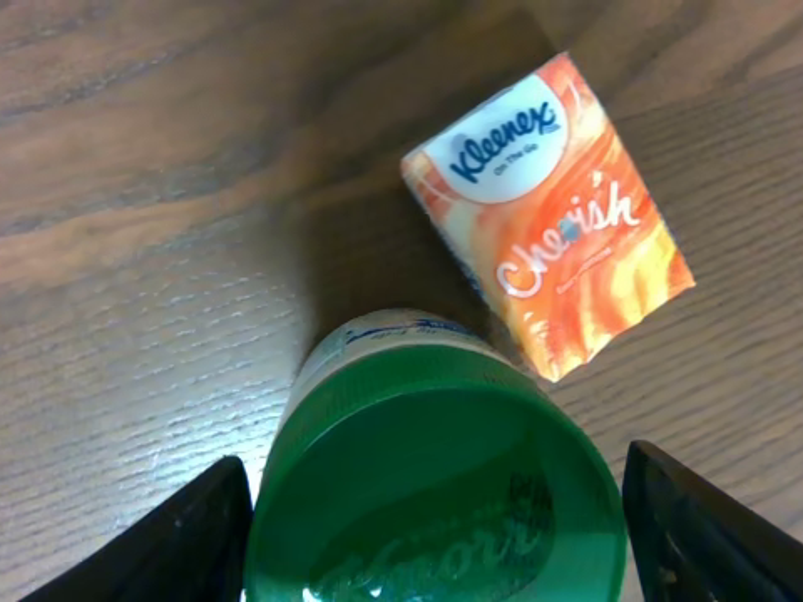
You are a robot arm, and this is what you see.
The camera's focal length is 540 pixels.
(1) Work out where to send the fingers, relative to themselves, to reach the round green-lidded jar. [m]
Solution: 0.004 m to the left, 0.018 m up and 0.002 m back
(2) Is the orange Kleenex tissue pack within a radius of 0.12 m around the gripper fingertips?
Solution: yes
